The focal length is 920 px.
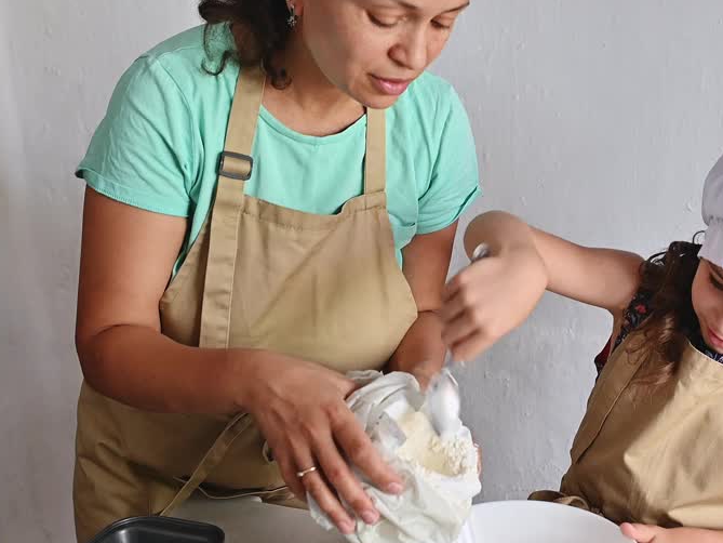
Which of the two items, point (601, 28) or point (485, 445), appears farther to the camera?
point (485, 445)

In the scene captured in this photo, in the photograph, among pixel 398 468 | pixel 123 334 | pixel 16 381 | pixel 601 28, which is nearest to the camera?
pixel 398 468

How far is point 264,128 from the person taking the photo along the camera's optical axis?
138cm

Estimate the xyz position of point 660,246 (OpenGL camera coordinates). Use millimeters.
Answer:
(691, 59, -2068)

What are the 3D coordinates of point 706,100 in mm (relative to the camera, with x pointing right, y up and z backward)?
(744, 371, -1926)

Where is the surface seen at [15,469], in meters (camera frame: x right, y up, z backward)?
(-0.87, -0.50, -2.45)

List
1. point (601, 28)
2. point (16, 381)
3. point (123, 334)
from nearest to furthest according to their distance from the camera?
point (123, 334)
point (601, 28)
point (16, 381)

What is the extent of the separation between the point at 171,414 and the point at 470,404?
3.81 ft

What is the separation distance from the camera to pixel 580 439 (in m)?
1.51

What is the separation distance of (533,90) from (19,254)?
1323mm

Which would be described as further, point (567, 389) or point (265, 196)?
point (567, 389)

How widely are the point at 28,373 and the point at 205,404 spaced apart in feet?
4.70

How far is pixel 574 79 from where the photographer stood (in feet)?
6.85

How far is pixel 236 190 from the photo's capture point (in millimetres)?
1351

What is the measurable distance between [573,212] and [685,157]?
0.30m

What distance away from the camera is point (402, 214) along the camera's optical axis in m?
1.51

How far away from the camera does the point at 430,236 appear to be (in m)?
1.56

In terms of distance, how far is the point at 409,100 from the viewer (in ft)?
4.83

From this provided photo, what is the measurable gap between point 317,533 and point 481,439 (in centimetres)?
121

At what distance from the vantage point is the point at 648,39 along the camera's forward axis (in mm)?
1967

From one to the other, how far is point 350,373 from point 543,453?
51.9 inches

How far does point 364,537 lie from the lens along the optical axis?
1046 mm

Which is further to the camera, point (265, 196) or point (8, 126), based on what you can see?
point (8, 126)
